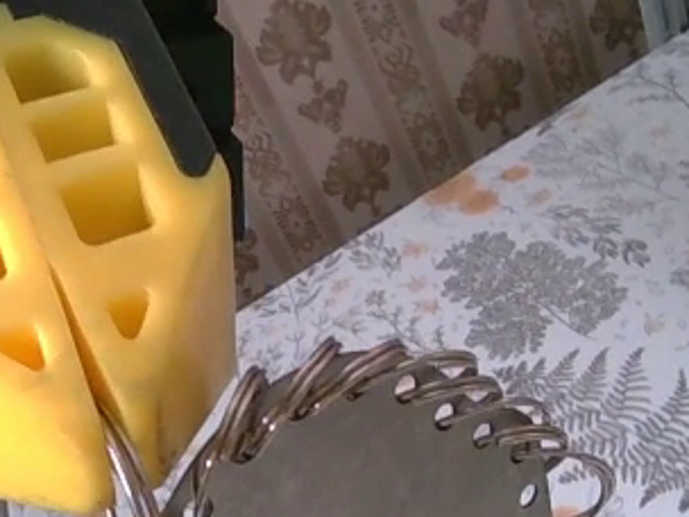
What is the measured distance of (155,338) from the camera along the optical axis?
96mm

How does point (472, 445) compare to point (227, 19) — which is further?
point (227, 19)

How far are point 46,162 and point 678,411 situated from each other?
47.4 centimetres

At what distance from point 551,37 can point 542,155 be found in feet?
0.478

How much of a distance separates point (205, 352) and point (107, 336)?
16 mm

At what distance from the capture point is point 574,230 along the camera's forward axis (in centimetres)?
67.2

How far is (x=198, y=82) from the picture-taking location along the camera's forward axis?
0.549ft

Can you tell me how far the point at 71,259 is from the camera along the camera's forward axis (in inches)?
3.88

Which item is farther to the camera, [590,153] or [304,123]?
[304,123]

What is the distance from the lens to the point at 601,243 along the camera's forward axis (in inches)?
25.52

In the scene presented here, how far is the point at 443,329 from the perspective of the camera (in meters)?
0.641

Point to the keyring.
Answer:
(132, 490)

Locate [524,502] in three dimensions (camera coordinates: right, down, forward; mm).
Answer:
(27, 36, 134)

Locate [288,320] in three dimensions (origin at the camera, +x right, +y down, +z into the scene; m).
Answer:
(-0.046, 0.051, 0.718)

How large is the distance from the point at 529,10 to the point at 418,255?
0.259m

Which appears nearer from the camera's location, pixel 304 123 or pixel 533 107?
pixel 304 123

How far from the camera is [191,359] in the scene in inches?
4.06

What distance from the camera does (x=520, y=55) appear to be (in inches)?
33.17
